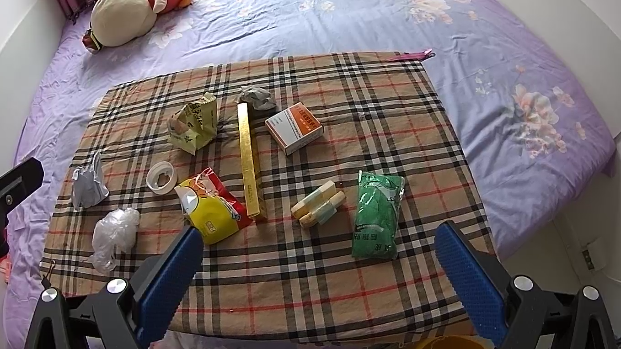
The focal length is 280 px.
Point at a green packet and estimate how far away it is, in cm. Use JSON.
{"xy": [378, 193], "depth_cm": 27.1}
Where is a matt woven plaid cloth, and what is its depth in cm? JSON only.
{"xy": [279, 279], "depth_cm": 23.4}
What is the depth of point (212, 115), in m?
0.33
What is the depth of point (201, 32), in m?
0.92
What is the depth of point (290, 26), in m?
0.89
